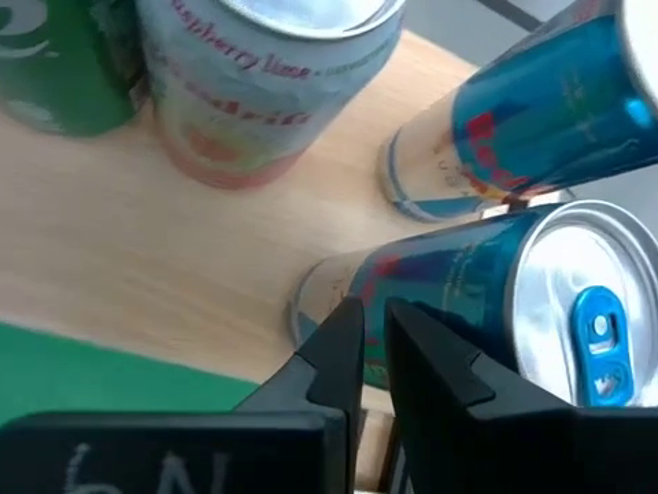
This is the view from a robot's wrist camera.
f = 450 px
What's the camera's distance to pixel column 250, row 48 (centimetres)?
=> About 9.1 cm.
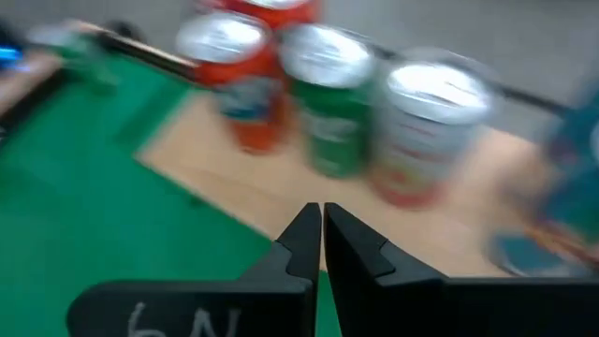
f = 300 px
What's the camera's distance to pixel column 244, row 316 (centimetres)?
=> About 3.4 cm.
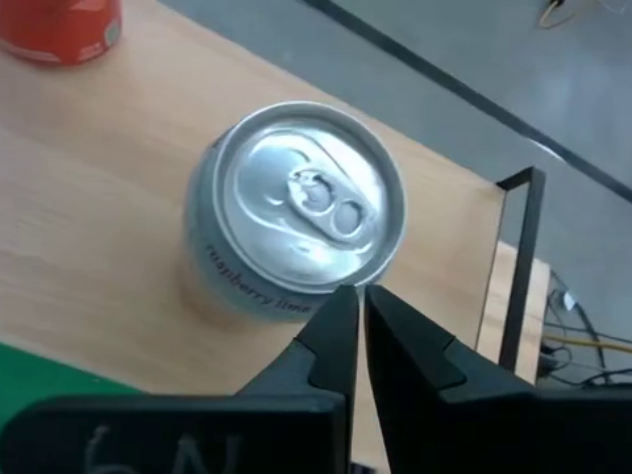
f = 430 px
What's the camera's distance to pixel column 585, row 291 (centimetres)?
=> About 166.0 cm.
